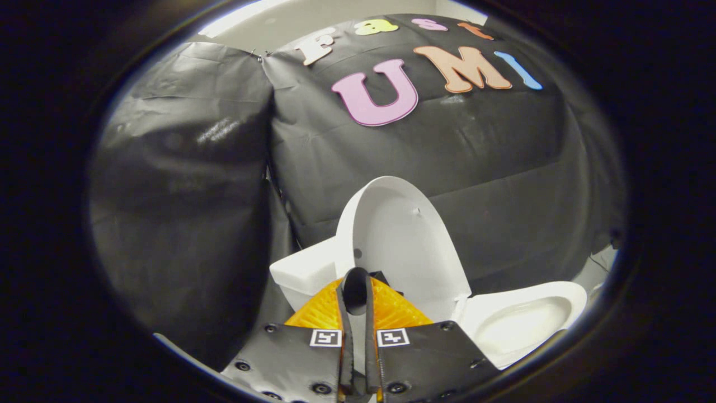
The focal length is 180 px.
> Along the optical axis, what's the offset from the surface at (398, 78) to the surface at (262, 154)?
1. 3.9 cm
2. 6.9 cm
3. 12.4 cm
3
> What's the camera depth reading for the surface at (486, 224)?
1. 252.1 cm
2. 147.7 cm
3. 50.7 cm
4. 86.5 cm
3
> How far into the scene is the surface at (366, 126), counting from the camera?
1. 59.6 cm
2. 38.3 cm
1
